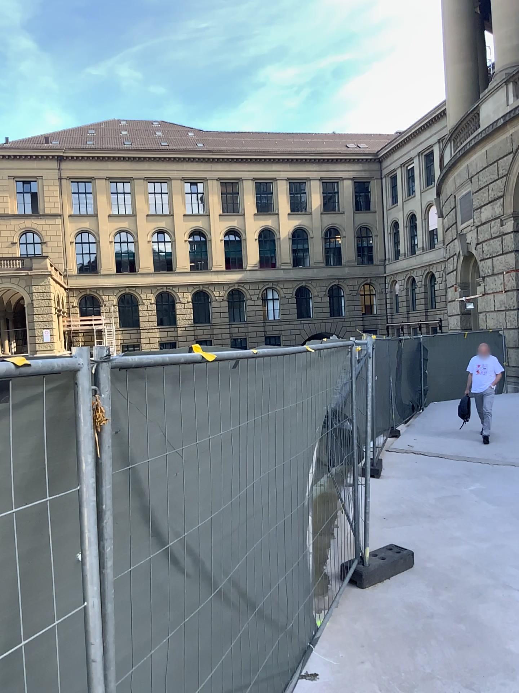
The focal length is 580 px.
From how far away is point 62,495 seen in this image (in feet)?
5.23

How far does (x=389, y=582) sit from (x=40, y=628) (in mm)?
3442

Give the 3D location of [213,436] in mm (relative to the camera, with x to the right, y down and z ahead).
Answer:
(-191, 413, 2453)

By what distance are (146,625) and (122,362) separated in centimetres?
80

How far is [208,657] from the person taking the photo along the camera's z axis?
2578mm

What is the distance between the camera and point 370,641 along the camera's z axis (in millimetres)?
3711

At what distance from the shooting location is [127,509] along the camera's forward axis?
2.01 m

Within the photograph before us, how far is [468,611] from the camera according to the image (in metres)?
4.04

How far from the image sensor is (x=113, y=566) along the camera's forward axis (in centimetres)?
195

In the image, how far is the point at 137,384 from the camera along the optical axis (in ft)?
5.98

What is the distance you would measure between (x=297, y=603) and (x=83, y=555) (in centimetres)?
249

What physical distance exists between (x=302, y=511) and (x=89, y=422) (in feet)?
9.29

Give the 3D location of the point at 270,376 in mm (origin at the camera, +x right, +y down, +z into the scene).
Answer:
(61, 192, 2951)

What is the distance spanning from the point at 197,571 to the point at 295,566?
5.03 ft

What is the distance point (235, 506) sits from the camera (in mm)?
3041

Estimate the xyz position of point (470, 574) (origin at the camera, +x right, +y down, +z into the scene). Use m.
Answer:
(1.69, 1.87, 4.58)

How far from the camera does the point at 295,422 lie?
3820 millimetres
